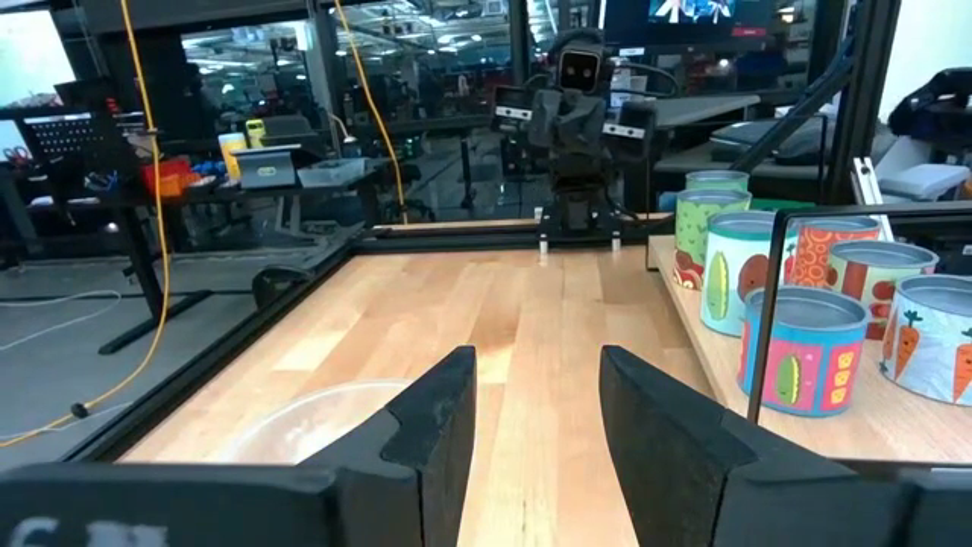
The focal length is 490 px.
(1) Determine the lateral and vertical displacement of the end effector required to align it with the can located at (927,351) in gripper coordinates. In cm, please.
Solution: right: 24.8; down: 8.4
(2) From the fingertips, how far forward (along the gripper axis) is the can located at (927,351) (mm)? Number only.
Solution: 161
